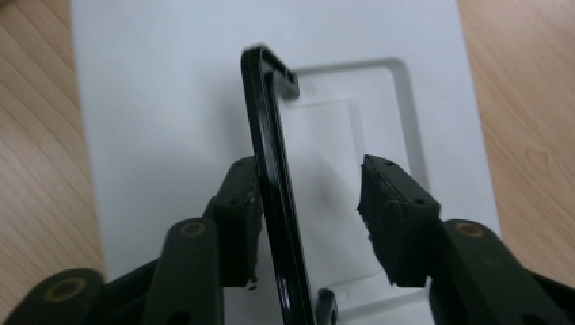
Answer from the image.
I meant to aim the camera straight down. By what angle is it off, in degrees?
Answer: 8
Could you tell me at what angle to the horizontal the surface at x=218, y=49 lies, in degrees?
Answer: 1
